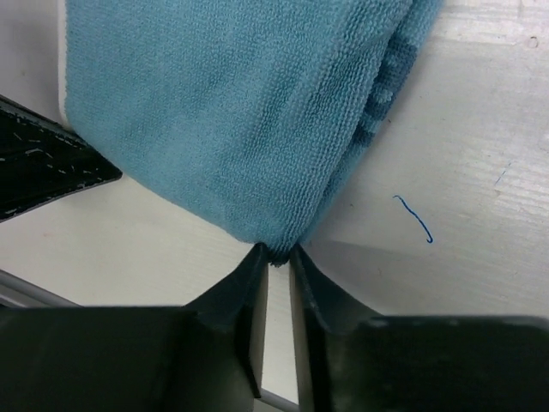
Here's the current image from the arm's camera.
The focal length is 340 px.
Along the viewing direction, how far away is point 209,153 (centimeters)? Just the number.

12.9

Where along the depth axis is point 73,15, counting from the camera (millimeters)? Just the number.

131

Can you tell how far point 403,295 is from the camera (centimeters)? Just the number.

14.7

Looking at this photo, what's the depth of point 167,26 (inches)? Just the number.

4.7

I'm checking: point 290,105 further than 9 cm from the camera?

yes

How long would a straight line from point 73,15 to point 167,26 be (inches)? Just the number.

1.7

